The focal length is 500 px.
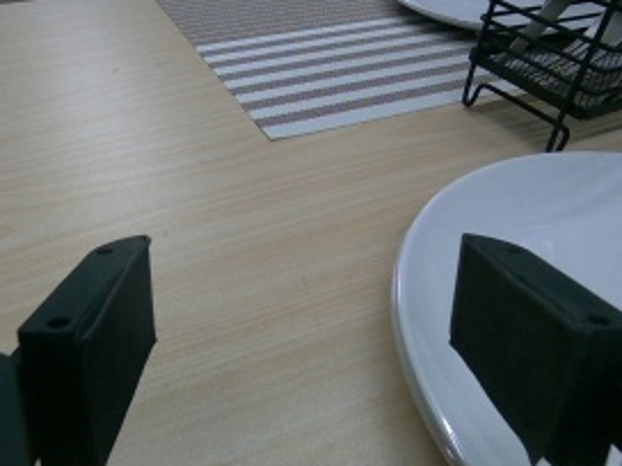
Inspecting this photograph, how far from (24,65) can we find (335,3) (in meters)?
0.274

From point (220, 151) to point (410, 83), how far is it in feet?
0.479

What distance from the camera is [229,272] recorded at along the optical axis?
0.194 m

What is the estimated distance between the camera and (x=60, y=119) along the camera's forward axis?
11.00 inches

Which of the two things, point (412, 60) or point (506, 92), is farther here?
point (412, 60)

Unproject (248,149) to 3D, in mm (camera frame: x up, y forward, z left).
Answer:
(45, 263, 34)

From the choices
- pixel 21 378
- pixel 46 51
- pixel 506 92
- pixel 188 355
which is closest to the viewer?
pixel 21 378

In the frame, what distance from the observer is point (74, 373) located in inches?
2.63

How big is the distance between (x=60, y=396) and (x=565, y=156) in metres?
0.222

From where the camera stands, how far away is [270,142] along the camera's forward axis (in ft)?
0.884

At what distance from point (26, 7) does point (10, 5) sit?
0.017 m

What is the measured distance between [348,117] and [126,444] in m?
0.216

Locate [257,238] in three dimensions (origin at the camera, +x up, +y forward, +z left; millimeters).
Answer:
(-2, 210, 23)

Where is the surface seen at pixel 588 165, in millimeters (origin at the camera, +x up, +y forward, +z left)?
(29, 225, -119)

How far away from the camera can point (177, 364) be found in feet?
0.529

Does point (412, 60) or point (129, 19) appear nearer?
point (412, 60)

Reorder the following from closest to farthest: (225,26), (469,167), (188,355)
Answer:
(188,355), (469,167), (225,26)

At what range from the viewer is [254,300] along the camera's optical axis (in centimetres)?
18.5

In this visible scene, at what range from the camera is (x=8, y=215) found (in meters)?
0.212

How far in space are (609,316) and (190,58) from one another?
0.338 meters

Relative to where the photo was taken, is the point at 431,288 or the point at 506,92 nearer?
the point at 431,288

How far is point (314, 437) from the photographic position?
14.6 cm

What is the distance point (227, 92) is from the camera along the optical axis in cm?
31.3
